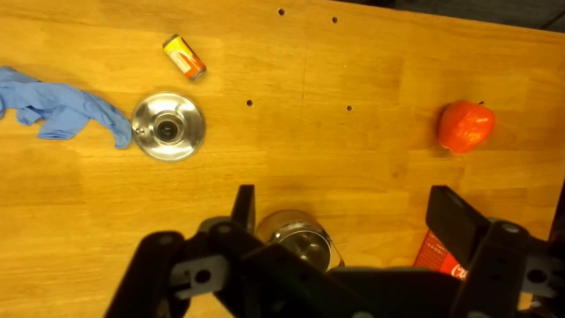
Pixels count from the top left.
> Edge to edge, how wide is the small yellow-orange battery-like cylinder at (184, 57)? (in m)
It measures about 0.028 m.
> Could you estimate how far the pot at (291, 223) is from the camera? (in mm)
The camera is 475 mm from the pot at (291, 223).
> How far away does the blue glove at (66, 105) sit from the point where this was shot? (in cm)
Roughly 39.8 cm from the viewpoint.
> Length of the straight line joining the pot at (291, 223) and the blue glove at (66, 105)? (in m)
They're about 0.329 m apart.
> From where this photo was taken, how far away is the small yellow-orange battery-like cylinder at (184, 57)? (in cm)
Somewhere near 40.4 cm.
